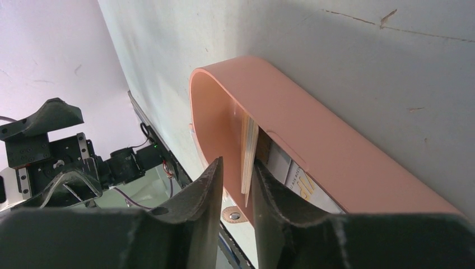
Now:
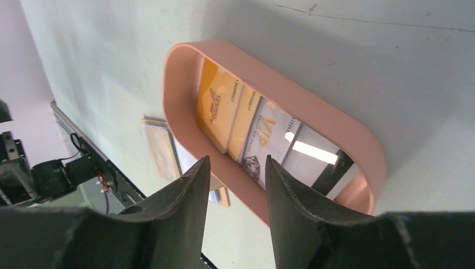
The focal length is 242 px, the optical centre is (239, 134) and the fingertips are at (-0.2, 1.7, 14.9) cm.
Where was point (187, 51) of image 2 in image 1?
[207, 77]
